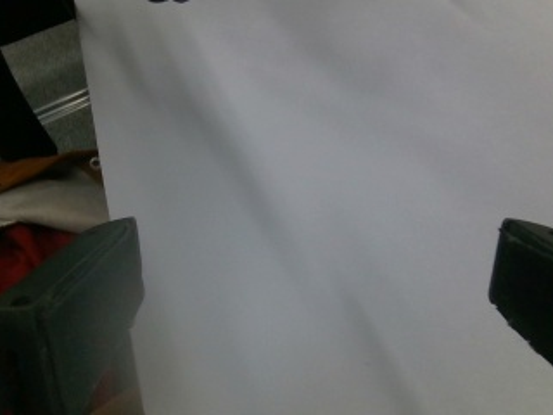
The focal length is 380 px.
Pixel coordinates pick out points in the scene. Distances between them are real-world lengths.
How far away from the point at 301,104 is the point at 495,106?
0.12 metres

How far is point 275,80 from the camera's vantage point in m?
0.27

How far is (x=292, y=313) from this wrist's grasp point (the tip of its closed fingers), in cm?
8.7

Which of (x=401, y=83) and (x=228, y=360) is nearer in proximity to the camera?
(x=228, y=360)

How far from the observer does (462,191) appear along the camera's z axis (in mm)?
203

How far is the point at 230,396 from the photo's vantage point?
0.564 ft

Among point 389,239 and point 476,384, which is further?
point 389,239

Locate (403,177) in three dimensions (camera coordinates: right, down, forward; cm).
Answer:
(7.2, -1.7, 21.3)

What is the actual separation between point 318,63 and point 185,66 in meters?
0.10

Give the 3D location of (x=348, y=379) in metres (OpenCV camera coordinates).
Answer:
(0.032, 0.077, 0.168)

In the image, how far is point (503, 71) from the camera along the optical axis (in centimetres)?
23.7

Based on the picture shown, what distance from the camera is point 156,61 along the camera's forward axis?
295 millimetres

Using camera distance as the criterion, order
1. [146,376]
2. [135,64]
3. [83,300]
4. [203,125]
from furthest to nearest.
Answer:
[135,64] → [203,125] → [146,376] → [83,300]

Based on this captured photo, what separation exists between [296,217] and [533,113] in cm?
15.4

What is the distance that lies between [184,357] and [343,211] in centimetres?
11.1

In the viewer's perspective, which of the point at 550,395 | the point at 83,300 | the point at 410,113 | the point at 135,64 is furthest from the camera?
the point at 135,64

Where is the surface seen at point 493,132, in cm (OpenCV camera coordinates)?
(12.7, -4.4, 21.7)

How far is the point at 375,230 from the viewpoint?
0.655 feet

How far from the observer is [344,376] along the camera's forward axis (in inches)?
6.65

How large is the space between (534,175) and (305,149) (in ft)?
0.42

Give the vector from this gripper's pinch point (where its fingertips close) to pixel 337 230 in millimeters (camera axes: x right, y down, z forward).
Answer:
(23, 6, 91)

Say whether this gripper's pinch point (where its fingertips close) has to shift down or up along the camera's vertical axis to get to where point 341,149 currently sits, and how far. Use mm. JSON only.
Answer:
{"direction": "up", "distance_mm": 42}

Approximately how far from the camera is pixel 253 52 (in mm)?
282

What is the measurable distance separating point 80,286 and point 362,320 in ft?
0.47

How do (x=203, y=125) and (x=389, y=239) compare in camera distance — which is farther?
(x=203, y=125)

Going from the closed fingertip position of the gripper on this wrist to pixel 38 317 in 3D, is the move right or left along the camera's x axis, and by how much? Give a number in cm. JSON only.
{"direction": "left", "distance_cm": 4.6}

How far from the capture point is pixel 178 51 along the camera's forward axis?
29.6 centimetres
